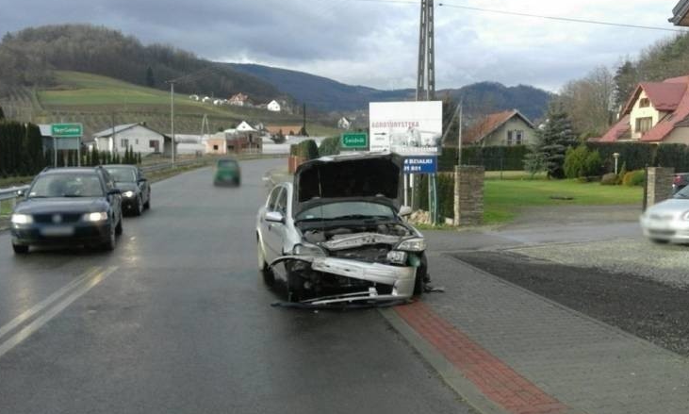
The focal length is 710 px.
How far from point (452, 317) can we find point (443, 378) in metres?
2.20

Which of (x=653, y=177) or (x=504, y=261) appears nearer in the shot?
(x=504, y=261)

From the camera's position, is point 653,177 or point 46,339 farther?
point 653,177

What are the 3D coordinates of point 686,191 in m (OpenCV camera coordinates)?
(6.91, -0.30, 14.37)

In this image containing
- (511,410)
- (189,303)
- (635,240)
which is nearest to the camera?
(511,410)

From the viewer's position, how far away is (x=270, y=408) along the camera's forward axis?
5.07 meters

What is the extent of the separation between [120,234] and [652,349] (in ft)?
43.1

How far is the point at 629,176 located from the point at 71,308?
38840 millimetres

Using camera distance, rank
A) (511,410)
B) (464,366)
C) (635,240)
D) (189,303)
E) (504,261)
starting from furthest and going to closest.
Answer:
(635,240), (504,261), (189,303), (464,366), (511,410)

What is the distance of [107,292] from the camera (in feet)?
31.3

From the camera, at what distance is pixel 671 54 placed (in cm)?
7376

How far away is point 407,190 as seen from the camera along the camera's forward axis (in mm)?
22119

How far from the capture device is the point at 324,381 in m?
5.75

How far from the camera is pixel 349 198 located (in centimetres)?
1000

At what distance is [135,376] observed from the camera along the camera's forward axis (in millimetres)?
5821

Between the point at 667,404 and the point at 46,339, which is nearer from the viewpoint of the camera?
the point at 667,404

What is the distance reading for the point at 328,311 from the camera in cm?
851

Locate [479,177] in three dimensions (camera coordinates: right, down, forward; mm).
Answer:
(3550, -770, 18662)

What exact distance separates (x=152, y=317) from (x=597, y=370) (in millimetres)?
4844

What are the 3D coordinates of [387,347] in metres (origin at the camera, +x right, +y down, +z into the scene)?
(0.42, 1.36, 6.85)

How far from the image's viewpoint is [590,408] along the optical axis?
493 cm

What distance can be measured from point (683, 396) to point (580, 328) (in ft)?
6.99

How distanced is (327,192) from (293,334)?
123 inches
